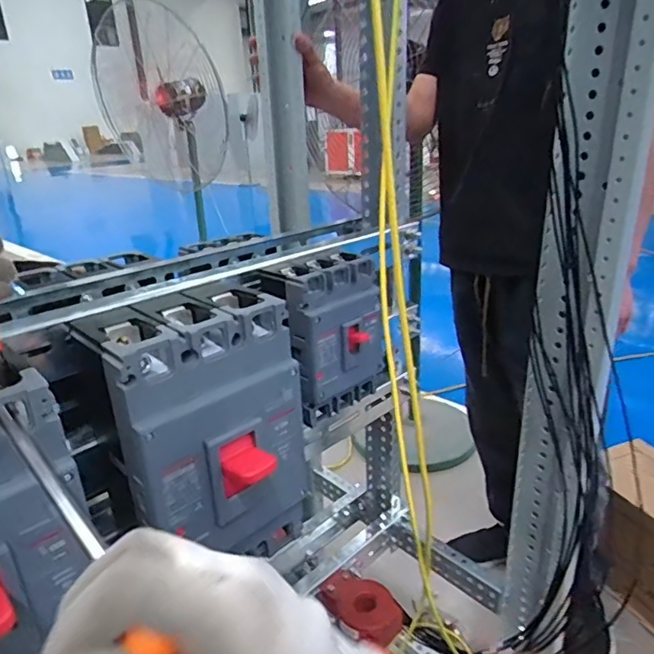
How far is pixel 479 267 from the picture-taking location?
3.125 ft

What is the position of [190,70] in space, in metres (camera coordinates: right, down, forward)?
(-0.545, -1.021, 2.083)

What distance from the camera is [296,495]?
1.635 feet

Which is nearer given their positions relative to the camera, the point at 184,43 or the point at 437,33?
the point at 437,33

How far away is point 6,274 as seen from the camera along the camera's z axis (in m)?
0.337

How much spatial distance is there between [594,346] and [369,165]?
367mm

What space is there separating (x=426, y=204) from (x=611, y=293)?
93.0 centimetres

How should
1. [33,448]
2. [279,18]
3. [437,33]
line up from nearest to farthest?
1. [33,448]
2. [279,18]
3. [437,33]

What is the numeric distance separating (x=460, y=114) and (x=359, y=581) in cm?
79.3

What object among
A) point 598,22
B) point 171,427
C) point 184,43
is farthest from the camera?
point 184,43

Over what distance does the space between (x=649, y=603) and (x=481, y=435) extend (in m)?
0.451

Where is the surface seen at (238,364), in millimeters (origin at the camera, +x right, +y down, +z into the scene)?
(-72, 31, 424)

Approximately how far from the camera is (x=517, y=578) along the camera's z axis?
79.2cm

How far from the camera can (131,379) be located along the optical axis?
36.8cm

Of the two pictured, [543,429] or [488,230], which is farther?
[488,230]

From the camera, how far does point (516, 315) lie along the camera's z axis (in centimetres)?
87.3

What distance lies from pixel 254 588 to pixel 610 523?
1.082 m

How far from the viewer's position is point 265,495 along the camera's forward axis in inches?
18.43

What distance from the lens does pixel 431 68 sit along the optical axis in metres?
0.989

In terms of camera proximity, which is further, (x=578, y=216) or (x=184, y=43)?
(x=184, y=43)

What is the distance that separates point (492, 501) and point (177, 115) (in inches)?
74.53

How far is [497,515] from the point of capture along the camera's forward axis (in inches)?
48.90

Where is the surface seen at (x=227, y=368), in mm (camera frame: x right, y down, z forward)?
(-79, 33, 417)
